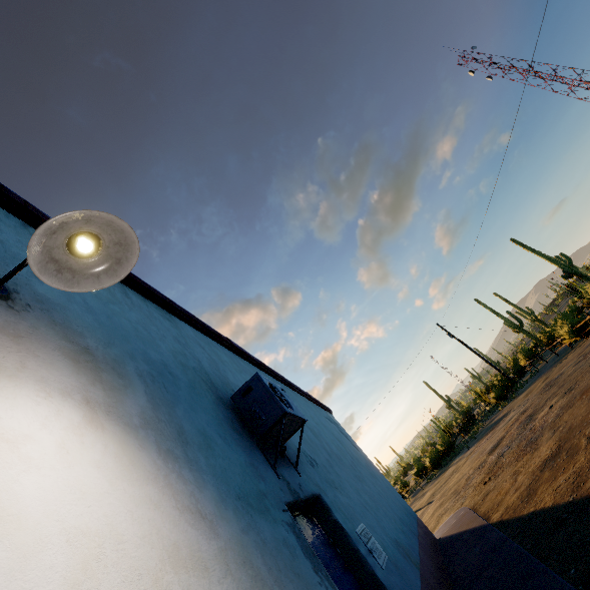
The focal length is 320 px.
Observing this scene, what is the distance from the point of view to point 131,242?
171 cm

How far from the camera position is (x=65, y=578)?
3.23 ft

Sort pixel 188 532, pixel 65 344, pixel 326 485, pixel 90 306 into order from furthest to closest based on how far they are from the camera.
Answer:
pixel 326 485, pixel 90 306, pixel 65 344, pixel 188 532

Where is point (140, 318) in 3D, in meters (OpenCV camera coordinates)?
(-1.50, 0.22, 3.16)

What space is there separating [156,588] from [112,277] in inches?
54.0

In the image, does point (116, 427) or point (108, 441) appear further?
point (116, 427)

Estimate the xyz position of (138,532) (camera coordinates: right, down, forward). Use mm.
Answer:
(-617, 939, 1310)

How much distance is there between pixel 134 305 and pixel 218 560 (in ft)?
8.03

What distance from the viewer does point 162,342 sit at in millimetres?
3161

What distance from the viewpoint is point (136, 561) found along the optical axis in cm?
121

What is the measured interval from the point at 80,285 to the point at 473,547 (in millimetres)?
8642

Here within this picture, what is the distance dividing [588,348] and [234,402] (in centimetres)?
1922

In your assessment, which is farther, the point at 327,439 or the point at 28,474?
the point at 327,439

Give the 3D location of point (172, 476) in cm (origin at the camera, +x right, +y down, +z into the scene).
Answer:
(-65, 96, 175)

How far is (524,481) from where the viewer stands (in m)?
7.19

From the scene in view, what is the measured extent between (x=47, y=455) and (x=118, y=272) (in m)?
0.89

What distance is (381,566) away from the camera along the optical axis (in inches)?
134

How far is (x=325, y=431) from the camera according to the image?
7.54 meters

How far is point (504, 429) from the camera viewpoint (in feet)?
51.1

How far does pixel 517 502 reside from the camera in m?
6.57

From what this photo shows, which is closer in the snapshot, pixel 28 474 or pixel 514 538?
pixel 28 474

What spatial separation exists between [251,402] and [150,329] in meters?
1.24

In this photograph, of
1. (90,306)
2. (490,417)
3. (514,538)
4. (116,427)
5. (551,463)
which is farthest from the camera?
(490,417)
